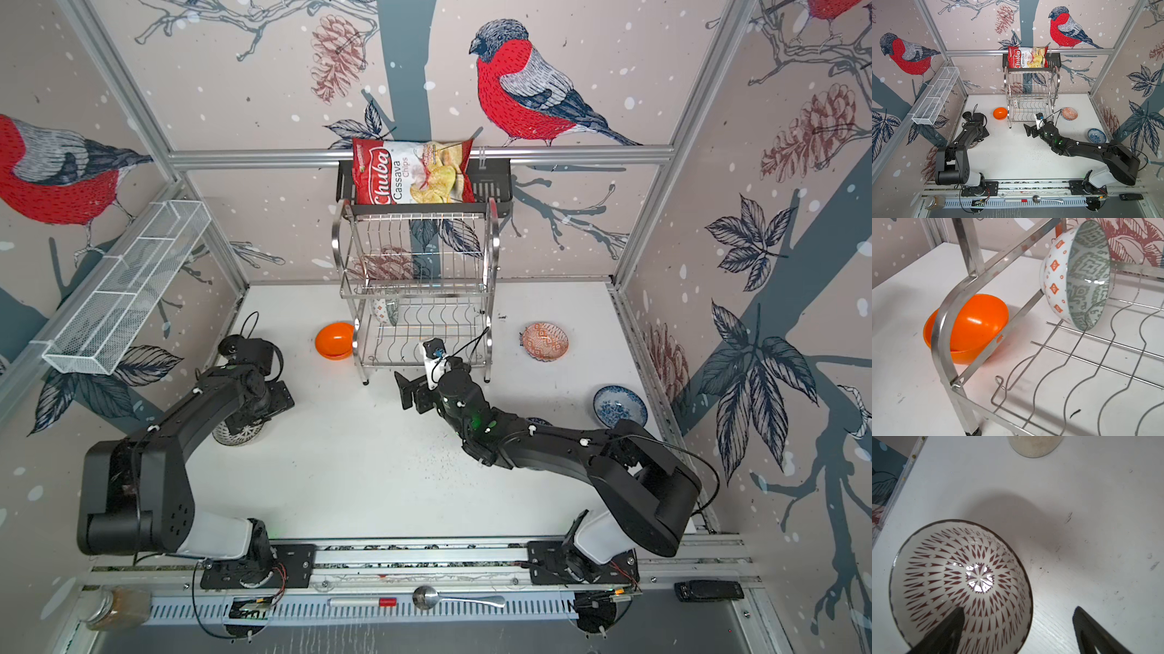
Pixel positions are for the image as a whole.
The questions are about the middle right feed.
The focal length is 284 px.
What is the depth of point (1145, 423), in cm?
29.6
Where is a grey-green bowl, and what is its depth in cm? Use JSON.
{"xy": [1082, 278], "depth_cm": 38.1}
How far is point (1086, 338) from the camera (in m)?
0.398
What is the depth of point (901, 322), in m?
0.487
